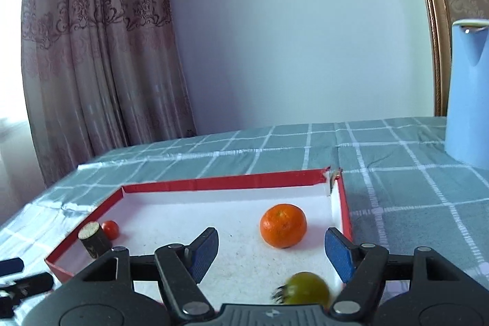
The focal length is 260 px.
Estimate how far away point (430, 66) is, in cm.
81.1
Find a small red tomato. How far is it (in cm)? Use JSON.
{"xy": [111, 229], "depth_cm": 27.8}
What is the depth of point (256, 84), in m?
1.176
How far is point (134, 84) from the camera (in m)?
1.008
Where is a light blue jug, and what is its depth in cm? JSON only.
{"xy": [482, 93], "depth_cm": 27.2}
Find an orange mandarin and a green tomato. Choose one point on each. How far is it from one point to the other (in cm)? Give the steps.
Orange mandarin: at (282, 225), depth ≈ 22.8 cm
Green tomato: at (306, 288), depth ≈ 15.2 cm
Difference across the image ≈ 2.9 cm
Depth difference = 22.8 − 15.2 = 7.6 cm
Straight-line distance = √(difference across the image² + depth difference²) = √(2.9² + 7.6²) = 8.1 cm
